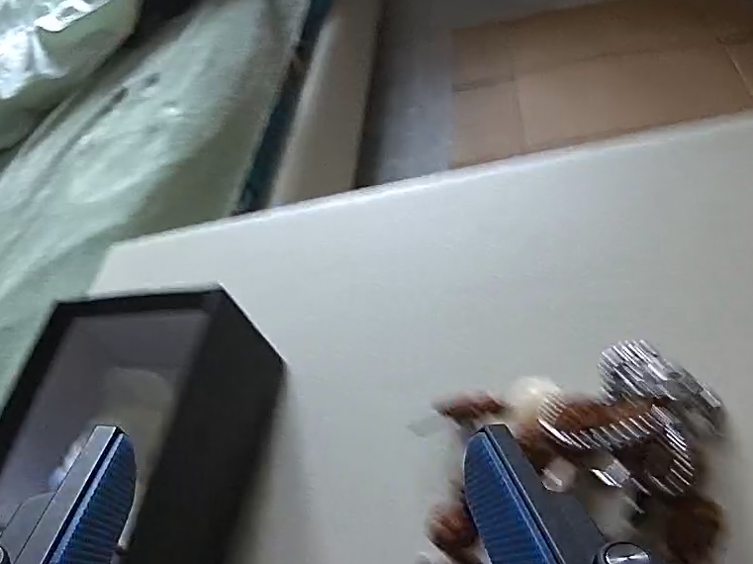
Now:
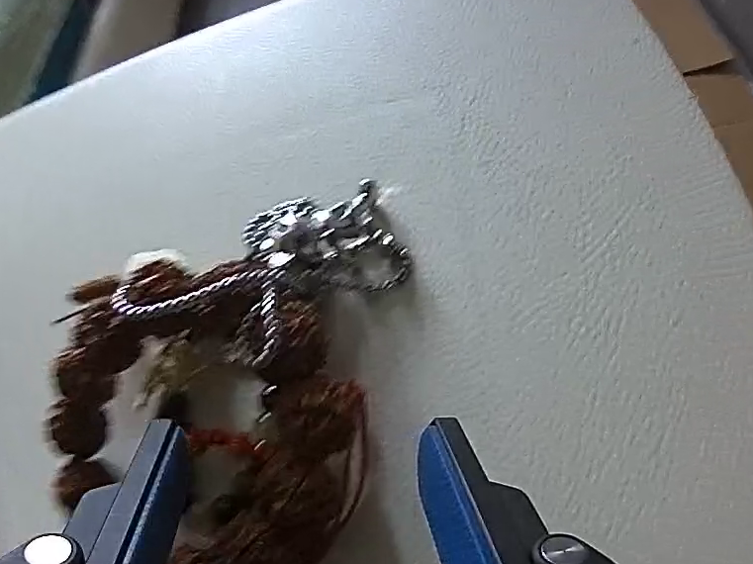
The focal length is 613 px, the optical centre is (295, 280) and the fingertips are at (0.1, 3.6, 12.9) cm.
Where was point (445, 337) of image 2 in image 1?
[749, 477]
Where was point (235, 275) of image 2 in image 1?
[637, 415]
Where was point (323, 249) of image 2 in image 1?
[684, 399]
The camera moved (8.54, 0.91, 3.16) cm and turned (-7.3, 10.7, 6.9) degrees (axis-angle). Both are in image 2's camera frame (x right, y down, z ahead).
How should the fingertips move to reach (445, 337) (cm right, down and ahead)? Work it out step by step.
Match in image 1: (749, 477)
Lens distortion: too large to triangulate
Depth ≈ 14.6 cm
Right of the camera = (x − centre x) × depth ÷ focal length = (445 − 295) × 14.6 ÷ 613 = 3.6 cm
Down from the camera = (y − centre y) × depth ÷ focal length = (337 − 280) × 14.6 ÷ 613 = 1.4 cm
From the fingertips = (right, down, depth) − fingertips = (3.6, 1.4, 14.6) − (0.1, 3.6, 12.9) = (3.5, -2.2, 1.7) cm
Would the fingertips close on that exact spot? no
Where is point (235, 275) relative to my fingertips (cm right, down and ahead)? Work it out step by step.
Match in image 1: (637, 415)
Lens distortion: too large to triangulate
Depth ≈ 13.7 cm
Right of the camera = (x − centre x) × depth ÷ focal length = (235 − 295) × 13.7 ÷ 613 = -1.3 cm
Down from the camera = (y − centre y) × depth ÷ focal length = (275 − 280) × 13.7 ÷ 613 = -0.1 cm
From the fingertips = (right, down, depth) − fingertips = (-1.3, -0.1, 13.7) − (0.1, 3.6, 12.9) = (-1.4, -3.7, 0.8) cm
Would the fingertips close on that exact spot? no
